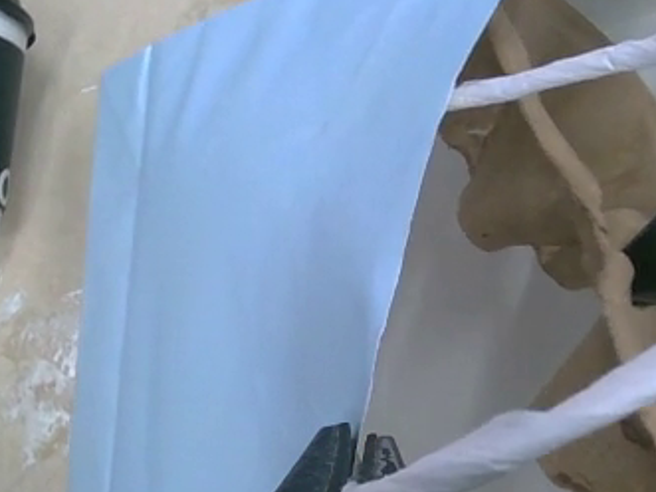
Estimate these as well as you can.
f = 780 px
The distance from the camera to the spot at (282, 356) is 19 centimeters.
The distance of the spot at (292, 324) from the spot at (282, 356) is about 1 centimeter.
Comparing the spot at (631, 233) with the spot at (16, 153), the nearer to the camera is the spot at (631, 233).
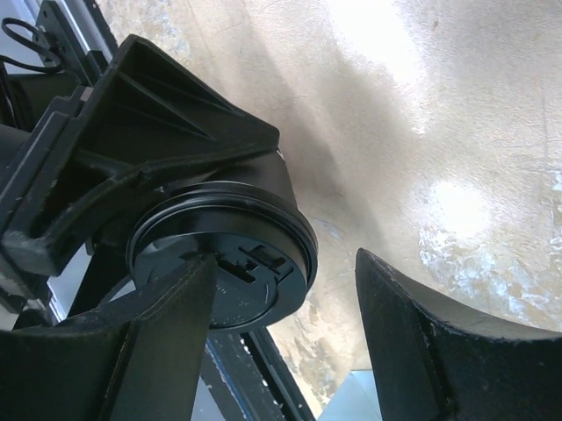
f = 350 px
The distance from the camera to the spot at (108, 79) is 13 centimeters.
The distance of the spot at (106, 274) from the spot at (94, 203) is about 11 centimeters.
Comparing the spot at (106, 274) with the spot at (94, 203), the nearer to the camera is the spot at (94, 203).
